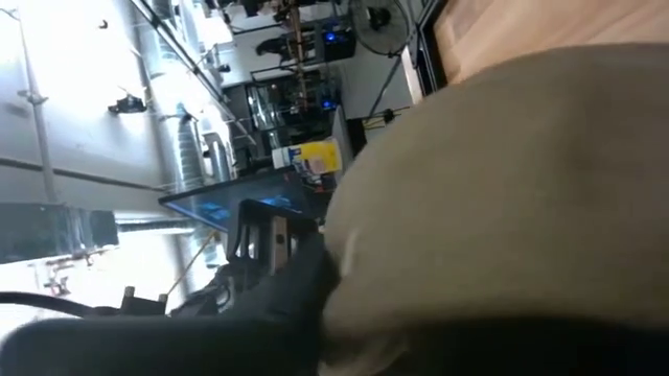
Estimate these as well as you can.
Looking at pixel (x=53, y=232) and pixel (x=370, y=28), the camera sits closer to pixel (x=53, y=232).
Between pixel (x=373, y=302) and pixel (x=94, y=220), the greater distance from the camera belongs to pixel (x=94, y=220).
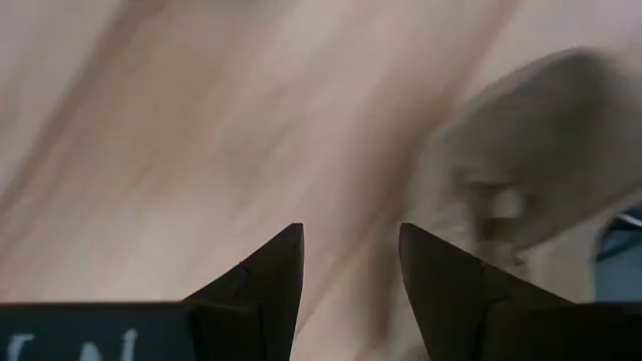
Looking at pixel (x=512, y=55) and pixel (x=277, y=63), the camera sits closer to pixel (x=277, y=63).
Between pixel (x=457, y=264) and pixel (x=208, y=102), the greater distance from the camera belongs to pixel (x=208, y=102).
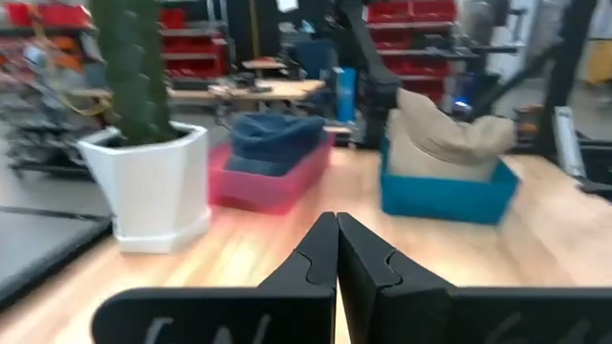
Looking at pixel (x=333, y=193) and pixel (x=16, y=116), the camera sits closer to pixel (x=333, y=193).
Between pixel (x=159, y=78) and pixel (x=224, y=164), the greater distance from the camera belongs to pixel (x=224, y=164).
